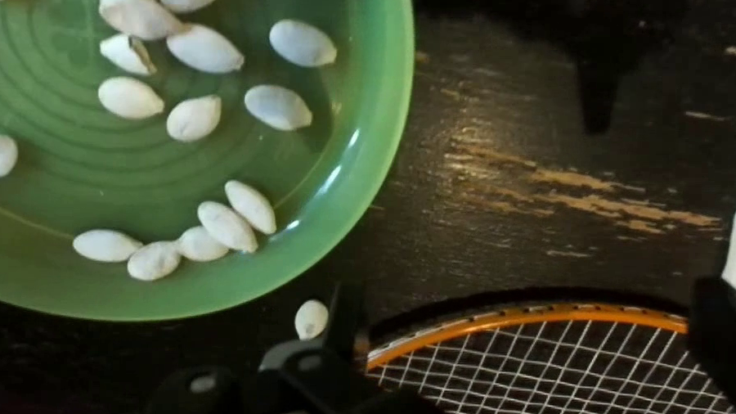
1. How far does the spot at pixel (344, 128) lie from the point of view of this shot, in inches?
approx. 7.8in
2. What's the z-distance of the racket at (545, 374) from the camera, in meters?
approx. 0.251m
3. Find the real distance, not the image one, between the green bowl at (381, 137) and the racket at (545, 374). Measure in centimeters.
approx. 13.3cm
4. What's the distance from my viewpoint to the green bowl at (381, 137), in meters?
approx. 0.190m
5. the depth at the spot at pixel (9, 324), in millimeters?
approx. 242mm
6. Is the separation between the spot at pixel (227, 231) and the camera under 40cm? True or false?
true
